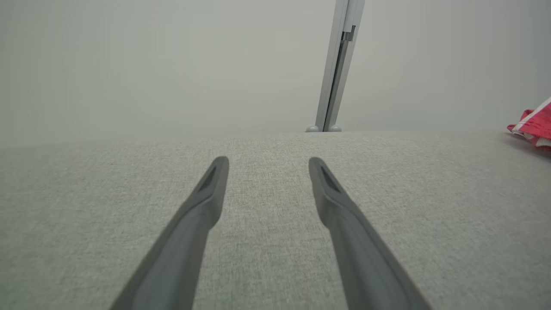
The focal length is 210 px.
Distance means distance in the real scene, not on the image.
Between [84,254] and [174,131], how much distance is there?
0.486 metres

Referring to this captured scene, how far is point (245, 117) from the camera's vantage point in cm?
57.9

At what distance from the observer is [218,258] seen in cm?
12.6

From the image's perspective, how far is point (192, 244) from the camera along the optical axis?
2.57 inches

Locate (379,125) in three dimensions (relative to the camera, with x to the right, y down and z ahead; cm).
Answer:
(32.3, -7.3, 65.8)

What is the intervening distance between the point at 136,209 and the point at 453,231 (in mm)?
237

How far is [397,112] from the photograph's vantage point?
645 millimetres

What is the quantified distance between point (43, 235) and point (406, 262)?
0.238 m

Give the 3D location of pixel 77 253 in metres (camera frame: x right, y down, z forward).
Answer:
(-0.123, 0.066, 0.125)

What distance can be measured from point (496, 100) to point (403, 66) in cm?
40.2

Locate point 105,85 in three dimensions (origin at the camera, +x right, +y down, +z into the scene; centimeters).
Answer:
(-40.5, -15.0, 48.9)

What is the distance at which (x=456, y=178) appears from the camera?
0.210 metres

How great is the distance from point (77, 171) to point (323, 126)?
22.43 inches

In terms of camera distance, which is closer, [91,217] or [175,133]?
[91,217]

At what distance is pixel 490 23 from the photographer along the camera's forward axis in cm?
53.8

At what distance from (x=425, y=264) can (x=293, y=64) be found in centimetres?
49.0

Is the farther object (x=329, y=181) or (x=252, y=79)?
(x=252, y=79)

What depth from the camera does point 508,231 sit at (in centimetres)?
15.0

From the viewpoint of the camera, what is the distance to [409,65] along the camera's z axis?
22.54 inches

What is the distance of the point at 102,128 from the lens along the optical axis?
1.764ft

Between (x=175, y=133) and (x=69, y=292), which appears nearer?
(x=69, y=292)

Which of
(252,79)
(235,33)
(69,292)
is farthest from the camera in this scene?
(252,79)

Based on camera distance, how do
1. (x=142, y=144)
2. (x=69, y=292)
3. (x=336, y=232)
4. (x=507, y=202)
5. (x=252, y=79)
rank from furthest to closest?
(x=252, y=79)
(x=142, y=144)
(x=507, y=202)
(x=69, y=292)
(x=336, y=232)
